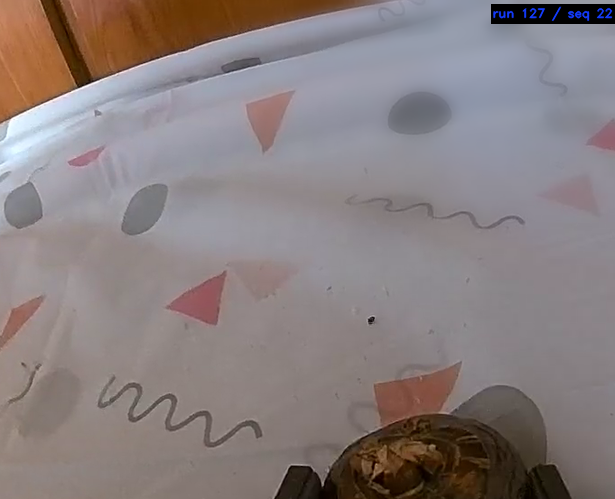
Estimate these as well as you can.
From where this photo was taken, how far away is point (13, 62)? 41.5 centimetres
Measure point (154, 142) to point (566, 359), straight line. 22.1 centimetres
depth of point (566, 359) 13.1 centimetres
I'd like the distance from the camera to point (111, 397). 17.3 centimetres
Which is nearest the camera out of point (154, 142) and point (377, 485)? point (377, 485)
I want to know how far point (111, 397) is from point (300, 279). 7.6 centimetres
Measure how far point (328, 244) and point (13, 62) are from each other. 38.0 centimetres
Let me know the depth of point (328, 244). 20.0 centimetres
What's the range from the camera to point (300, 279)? 18.9 centimetres
